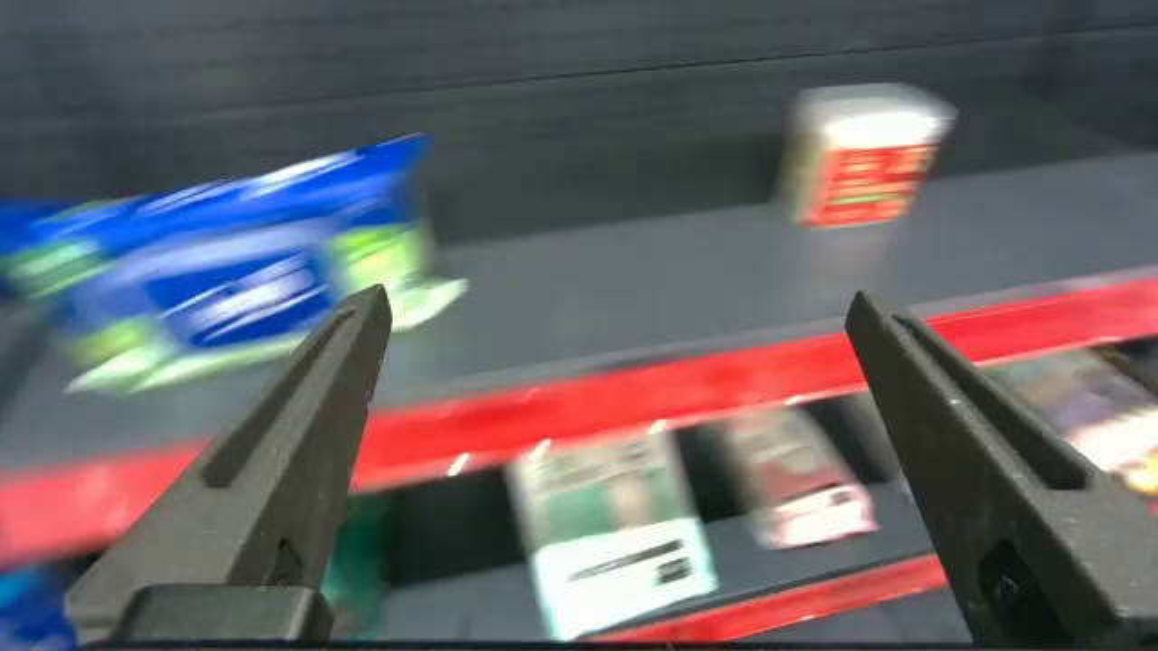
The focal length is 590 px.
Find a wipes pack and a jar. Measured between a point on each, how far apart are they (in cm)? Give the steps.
Wipes pack: pixel (236, 263), depth ≈ 30.7 cm
Jar: pixel (867, 154), depth ≈ 39.6 cm
Offset across the image ≈ 38.3 cm
Depth offset = 39.6 - 30.7 = 8.9 cm
Distance = √(offset across the image² + depth offset²) = √(38.3² + 8.9²) = 39.3 cm
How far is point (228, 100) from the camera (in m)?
0.501
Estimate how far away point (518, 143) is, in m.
0.560
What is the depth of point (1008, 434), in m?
0.090
